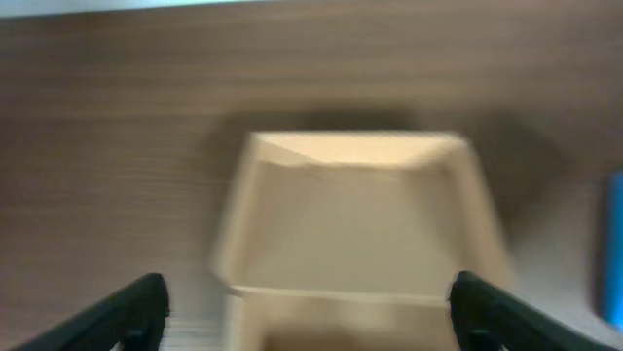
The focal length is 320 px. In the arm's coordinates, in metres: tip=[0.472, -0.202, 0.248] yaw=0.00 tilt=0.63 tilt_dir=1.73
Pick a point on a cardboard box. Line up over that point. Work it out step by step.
Cardboard box: pixel (360, 219)
Where the gripper would land: (334, 249)
Error right in the picture ≈ 0.022 m
Error up in the picture ≈ 0.026 m
Picture right, in the arm's axes = (cos(yaw), sin(yaw)) = (cos(0.00), sin(0.00)) = (1.000, 0.000)
Picture up, in the arm's axes = (-sin(yaw), cos(yaw)) = (0.000, 1.000)
Move = error right × picture right + error up × picture up = 0.022 × (1.000, 0.000) + 0.026 × (0.000, 1.000) = (0.022, 0.026) m
Goal = tip + move = (0.472, -0.202) + (0.022, 0.026) = (0.494, -0.176) m
Length of the move = √(0.022² + 0.026²) = 0.034 m
Already lined up (within 0.02 m)? 0.034 ≥ 0.02, so no
